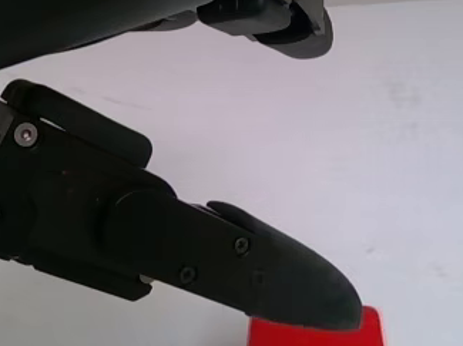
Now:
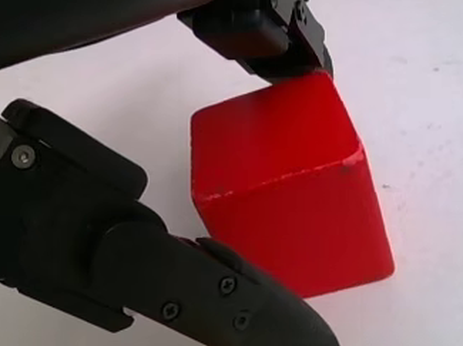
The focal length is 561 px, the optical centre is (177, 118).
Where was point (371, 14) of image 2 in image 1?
[401, 213]
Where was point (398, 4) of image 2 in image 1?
[427, 211]
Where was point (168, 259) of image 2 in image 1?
on the gripper
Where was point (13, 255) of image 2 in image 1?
on the gripper
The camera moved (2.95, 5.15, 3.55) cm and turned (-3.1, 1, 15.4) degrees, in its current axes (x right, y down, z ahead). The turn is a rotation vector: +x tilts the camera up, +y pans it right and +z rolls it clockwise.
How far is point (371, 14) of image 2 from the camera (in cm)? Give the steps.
Match in image 1: (401, 213)
Lens distortion: small
Corrected for the turn = (401, 213) rotated by (3.1, -1, -15.4) degrees = (402, 121)
Shift in y = 121 − 14 = 107 px
Pixels from centre = 121 − 118 = 3 px
Depth = (focal length × move down − pixels from centre × move ahead) / shift = (561 × 5.15 − 3 × 3.55) / 107 = (2889.15 − 10.65) / 107 = 2878.5 / 107 = 26.9 cm
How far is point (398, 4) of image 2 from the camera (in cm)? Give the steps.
Match in image 1: (427, 211)
Lens distortion: small
Corrected for the turn = (427, 211) rotated by (3.1, -1, -15.4) degrees = (426, 112)
Shift in y = 112 − 4 = 108 px
Pixels from centre = 112 − 118 = -6 px
Depth = (focal length × move down − pixels from centre × move ahead) / shift = (561 × 5.15 − (-6) × 3.55) / 108 = (2889.15 − (-21.3)) / 108 = 2910.45 / 108 = 26.9 cm
